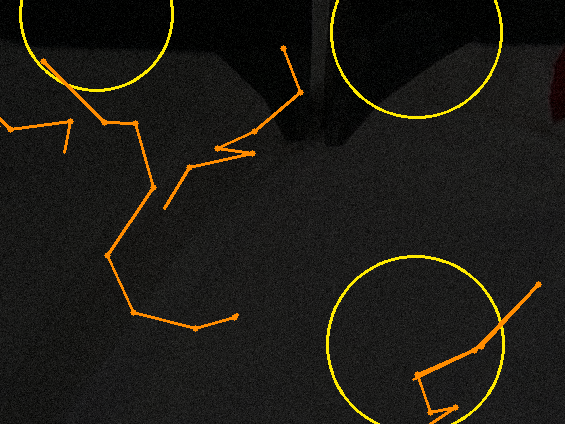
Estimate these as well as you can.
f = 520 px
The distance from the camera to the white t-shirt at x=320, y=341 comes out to 0.221 m.
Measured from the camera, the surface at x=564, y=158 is 0.210 m away.
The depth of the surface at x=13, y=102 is 0.205 m.
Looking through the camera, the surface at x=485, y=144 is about 0.209 m away.
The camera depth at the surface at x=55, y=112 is 0.206 m.
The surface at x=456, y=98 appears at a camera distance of 0.214 m.
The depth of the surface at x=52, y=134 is 0.207 m.
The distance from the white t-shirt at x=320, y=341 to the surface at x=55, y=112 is 0.144 m.
